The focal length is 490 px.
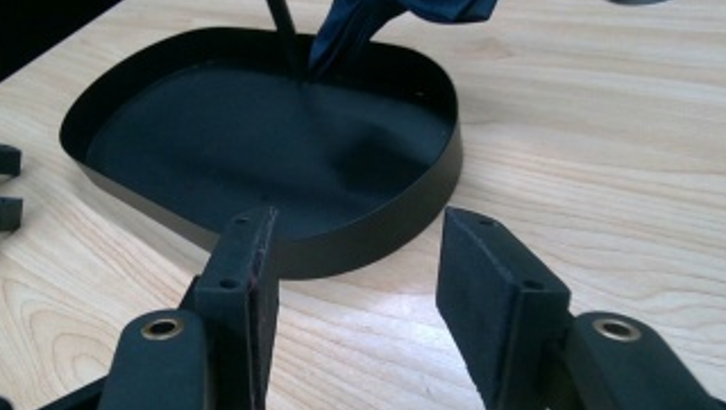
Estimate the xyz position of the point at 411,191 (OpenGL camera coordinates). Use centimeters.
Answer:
(2.0, 0.6, -21.2)

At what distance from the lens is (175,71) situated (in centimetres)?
40.7

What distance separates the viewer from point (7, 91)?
489 mm

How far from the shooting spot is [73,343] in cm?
23.2

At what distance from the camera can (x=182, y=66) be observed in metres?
0.406

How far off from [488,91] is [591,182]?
89mm

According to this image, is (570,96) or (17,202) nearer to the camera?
(570,96)

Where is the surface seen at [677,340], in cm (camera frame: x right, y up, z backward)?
(10.7, -4.7, -17.5)

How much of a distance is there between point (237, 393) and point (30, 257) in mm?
285

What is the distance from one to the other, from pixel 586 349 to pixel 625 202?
6.86 inches

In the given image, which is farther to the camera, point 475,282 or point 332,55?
point 332,55

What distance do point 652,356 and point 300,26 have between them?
15.73 inches

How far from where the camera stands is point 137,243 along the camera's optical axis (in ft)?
0.898

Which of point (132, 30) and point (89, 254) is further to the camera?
point (132, 30)

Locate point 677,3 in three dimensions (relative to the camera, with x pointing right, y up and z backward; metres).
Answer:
(0.183, 0.118, -0.311)

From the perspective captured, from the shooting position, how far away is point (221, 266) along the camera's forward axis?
0.078 metres

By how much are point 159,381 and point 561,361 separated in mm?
55

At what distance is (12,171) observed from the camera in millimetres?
357

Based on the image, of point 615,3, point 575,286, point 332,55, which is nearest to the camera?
point 575,286

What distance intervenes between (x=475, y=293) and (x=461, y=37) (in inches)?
11.32

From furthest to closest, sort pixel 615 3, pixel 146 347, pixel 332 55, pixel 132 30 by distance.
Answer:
pixel 132 30, pixel 615 3, pixel 332 55, pixel 146 347

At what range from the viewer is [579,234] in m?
0.213

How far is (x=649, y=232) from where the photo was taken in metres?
0.207
